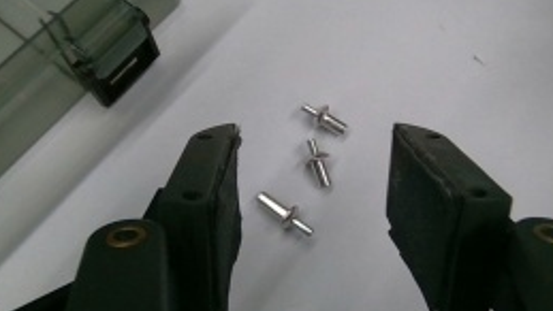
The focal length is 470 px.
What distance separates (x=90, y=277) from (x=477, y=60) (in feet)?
0.539

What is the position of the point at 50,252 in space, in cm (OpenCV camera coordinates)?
(-7.0, 3.0, 14.4)

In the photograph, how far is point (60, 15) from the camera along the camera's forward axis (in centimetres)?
12.3

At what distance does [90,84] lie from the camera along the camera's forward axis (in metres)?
0.141

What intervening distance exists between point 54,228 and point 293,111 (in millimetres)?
88

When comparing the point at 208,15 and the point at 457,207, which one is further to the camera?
the point at 208,15

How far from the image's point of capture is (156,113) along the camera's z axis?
0.162m

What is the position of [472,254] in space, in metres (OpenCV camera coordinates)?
(0.033, 0.017, 0.077)

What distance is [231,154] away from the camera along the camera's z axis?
9.7 cm

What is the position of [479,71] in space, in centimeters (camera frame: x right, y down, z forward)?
(7.9, -3.3, 17.8)

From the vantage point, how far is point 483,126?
0.171 m

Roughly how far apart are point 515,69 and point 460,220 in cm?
13.0

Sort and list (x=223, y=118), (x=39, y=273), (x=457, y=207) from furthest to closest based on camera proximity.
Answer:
(x=223, y=118) → (x=39, y=273) → (x=457, y=207)

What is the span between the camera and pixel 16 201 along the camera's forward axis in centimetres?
14.8

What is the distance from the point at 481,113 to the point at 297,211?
0.263 ft

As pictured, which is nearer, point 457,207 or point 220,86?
point 457,207

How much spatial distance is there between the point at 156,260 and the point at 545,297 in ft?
0.178

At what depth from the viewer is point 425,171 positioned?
0.087m

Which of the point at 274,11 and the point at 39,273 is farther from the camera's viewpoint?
the point at 274,11

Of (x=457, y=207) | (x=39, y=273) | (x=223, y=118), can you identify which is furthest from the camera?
(x=223, y=118)

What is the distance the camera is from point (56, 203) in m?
0.149

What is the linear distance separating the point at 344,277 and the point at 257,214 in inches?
1.39

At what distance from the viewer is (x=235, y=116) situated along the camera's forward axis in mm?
164
